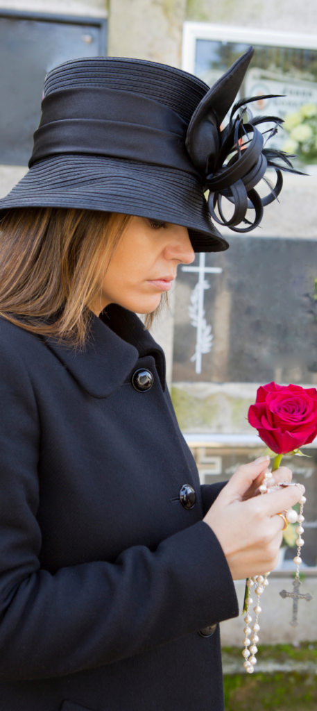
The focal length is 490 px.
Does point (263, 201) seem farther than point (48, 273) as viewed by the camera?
Yes

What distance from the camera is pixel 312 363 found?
9.70 ft

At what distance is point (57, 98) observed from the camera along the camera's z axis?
1.11 meters

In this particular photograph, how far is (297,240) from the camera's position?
2.91 meters

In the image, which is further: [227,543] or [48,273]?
[48,273]

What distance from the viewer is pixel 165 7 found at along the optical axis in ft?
8.45

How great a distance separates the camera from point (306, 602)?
2.89 metres

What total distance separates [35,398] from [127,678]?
0.59 metres

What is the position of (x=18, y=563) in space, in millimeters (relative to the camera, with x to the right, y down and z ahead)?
(-231, 342, 812)

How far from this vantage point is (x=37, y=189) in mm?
1093

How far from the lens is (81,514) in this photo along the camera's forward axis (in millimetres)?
933

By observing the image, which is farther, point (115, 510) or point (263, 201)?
point (263, 201)

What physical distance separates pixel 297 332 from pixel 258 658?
1921 mm

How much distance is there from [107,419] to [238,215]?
55cm

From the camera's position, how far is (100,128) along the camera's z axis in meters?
1.05

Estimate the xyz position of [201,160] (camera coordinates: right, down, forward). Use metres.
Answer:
(0.10, -0.45, 1.13)

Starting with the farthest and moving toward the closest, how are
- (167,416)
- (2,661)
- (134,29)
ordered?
(134,29), (167,416), (2,661)

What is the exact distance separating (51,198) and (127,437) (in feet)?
1.72

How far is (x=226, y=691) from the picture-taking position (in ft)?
8.83

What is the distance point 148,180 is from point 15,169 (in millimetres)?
1904

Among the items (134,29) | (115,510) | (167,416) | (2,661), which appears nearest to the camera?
(2,661)

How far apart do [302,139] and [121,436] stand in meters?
2.46

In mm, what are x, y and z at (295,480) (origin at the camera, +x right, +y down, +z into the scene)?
(830, 761, 2996)
